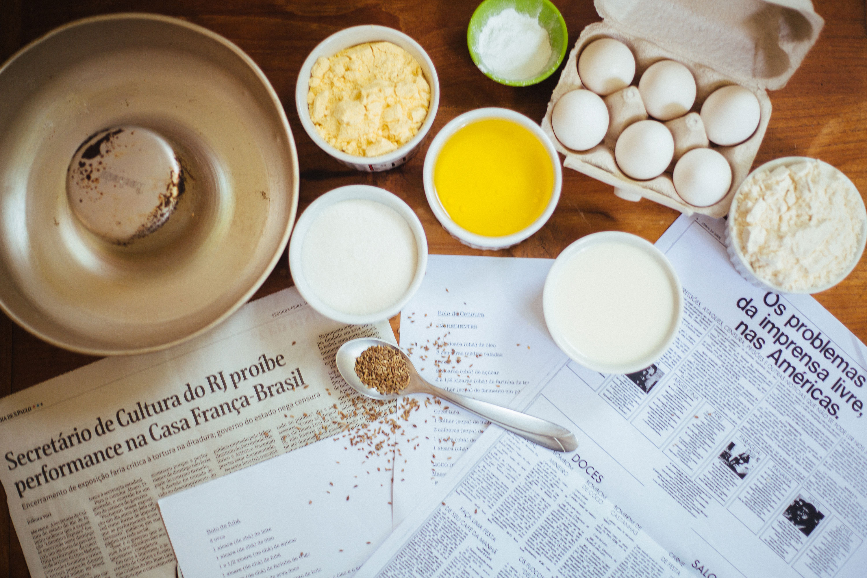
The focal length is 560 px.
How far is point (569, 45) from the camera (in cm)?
44.7
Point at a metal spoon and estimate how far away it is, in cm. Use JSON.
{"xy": [472, 405], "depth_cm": 43.8}
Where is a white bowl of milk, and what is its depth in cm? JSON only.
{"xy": [613, 301], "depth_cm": 43.8}
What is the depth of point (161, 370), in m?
0.461
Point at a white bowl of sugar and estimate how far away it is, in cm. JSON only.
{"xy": [358, 254], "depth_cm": 43.0}
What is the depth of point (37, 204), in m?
0.413
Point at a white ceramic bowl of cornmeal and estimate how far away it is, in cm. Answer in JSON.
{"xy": [350, 42], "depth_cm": 41.9}
